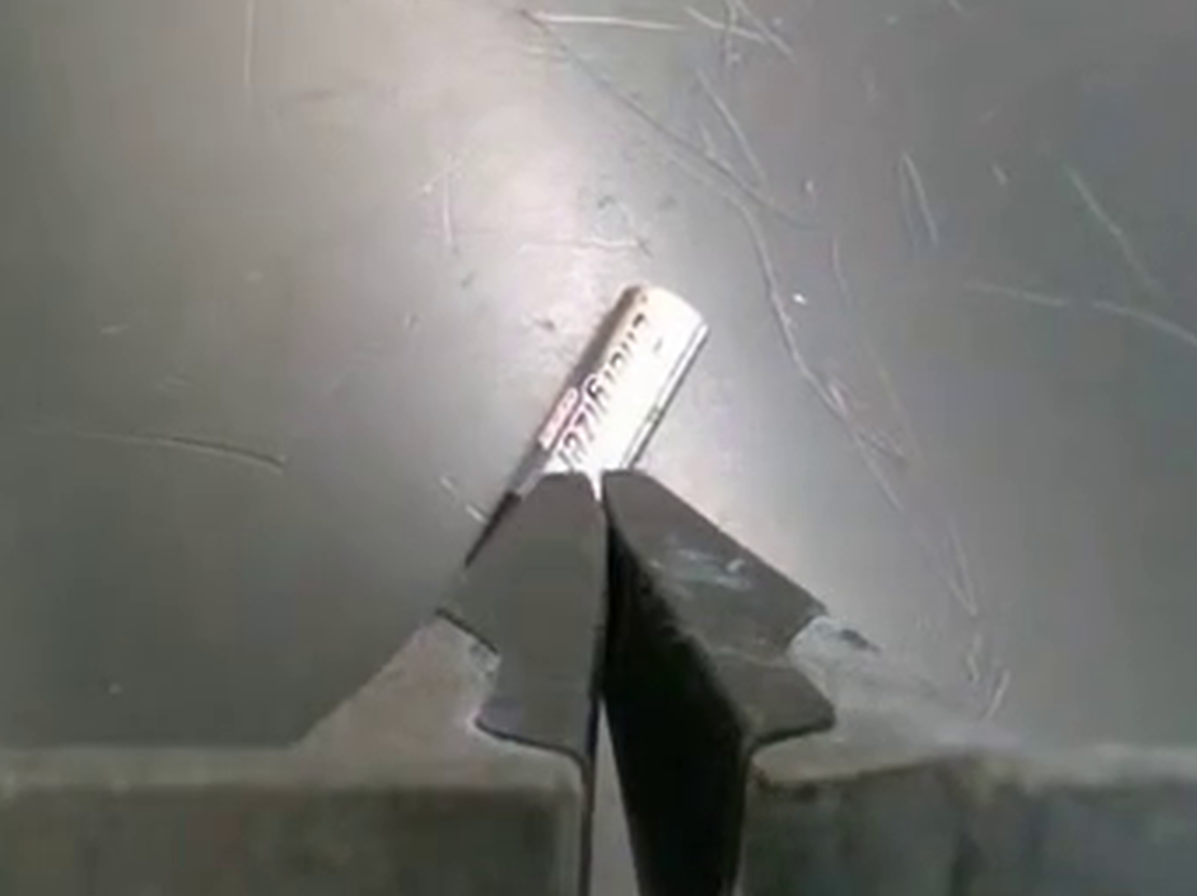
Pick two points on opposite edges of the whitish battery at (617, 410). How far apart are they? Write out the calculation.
Actual span ~ 1.4 cm
Edges: (568, 382), (653, 430)
Span in pixels = sqrt((653 - 568)**2 + (430 - 382)**2) = 98 px
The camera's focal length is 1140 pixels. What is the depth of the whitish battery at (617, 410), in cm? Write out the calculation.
Distance = focal length * actual span / span in pixels = 1140 * 1.4 / 98 = 16.3 cm
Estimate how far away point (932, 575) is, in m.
0.168
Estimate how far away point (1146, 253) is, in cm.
18.4
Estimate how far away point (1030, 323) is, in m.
0.179
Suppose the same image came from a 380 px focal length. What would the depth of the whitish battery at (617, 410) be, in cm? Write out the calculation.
Distance = focal length * actual span / span in pixels = 380 * 1.4 / 98 = 5.4 cm
